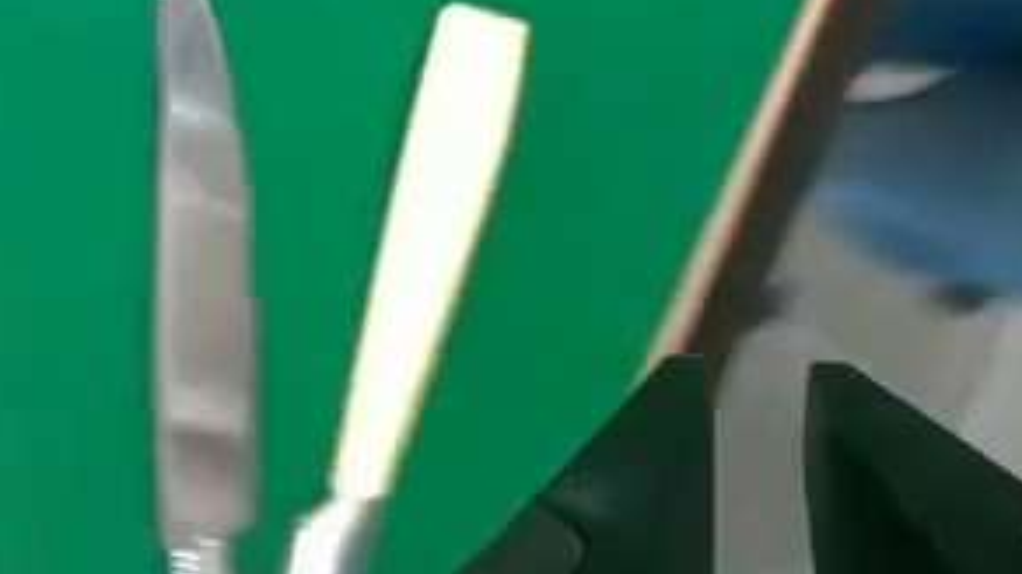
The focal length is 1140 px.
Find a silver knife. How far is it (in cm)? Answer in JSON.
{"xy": [208, 306], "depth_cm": 23.2}
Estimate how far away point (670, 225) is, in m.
0.293
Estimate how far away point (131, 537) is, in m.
0.236
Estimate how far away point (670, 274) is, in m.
0.297
